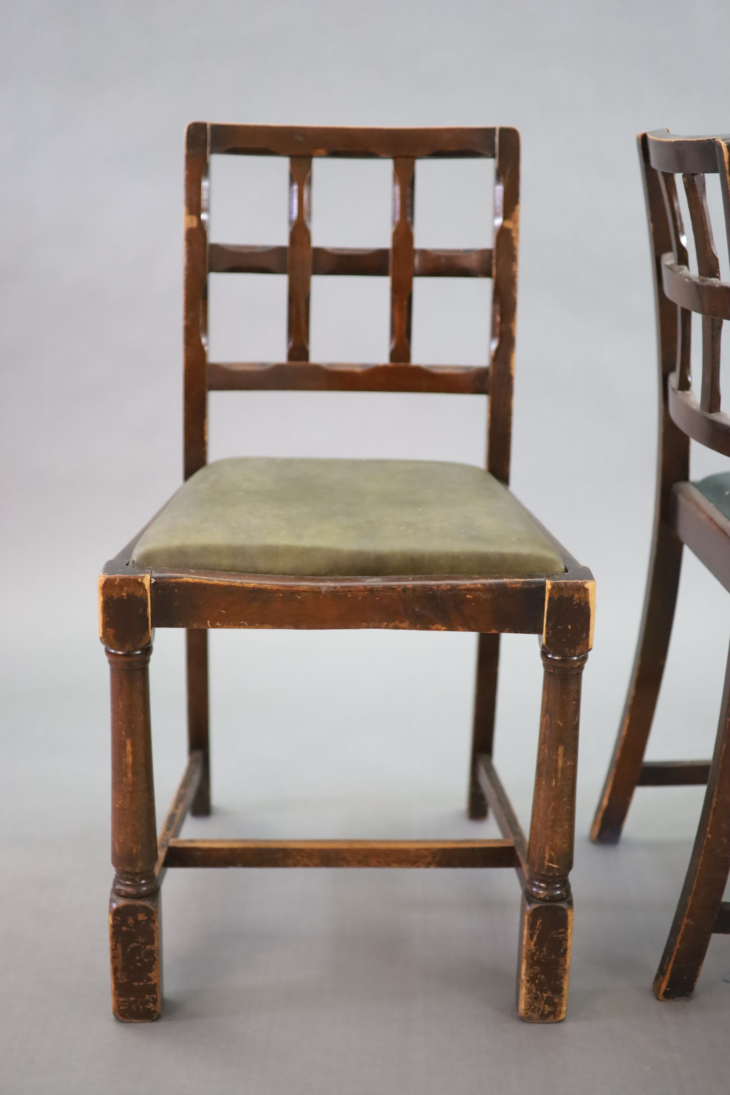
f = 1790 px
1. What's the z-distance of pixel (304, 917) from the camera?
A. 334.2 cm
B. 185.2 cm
B
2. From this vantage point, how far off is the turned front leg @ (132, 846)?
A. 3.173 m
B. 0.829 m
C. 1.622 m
C
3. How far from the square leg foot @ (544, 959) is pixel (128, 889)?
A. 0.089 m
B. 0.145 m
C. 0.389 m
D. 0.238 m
C
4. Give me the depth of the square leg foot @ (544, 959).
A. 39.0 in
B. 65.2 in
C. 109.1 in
B
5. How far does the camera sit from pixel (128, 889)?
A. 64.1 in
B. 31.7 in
A
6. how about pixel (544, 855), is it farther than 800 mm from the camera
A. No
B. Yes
B
